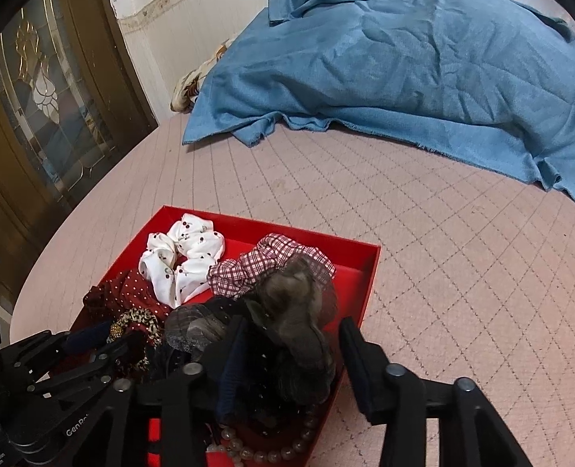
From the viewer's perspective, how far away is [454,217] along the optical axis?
21.9cm

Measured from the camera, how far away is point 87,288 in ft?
0.789

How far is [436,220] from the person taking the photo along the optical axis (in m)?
0.221

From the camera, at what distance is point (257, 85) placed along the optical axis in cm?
41.6

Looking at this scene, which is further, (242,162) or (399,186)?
(242,162)

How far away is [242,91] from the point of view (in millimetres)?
429

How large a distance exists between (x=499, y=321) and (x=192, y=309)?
0.759 feet

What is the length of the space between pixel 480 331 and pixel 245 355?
6.96 inches

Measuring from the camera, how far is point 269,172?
33.1 centimetres

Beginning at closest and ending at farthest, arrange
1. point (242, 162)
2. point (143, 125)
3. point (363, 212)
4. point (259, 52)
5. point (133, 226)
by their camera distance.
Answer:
point (363, 212), point (133, 226), point (242, 162), point (259, 52), point (143, 125)

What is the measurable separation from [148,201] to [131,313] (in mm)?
242

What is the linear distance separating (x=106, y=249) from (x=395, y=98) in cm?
50.4

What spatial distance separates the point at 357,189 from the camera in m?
0.274

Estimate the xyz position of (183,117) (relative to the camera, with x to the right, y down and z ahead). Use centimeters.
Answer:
(-30.0, -34.5, 61.5)

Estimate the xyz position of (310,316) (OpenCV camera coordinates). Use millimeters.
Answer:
(11, 38, 108)

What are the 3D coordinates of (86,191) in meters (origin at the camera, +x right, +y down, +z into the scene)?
(-0.806, -0.195, 0.734)

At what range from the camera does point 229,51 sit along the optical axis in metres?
0.494

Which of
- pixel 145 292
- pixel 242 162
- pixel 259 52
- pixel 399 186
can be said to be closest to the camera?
pixel 145 292

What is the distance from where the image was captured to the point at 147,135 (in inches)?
37.15

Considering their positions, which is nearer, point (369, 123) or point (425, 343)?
point (425, 343)

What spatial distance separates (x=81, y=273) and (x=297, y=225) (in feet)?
1.051

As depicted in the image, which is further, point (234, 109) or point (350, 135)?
point (234, 109)

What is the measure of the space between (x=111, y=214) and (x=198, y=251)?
0.285 m
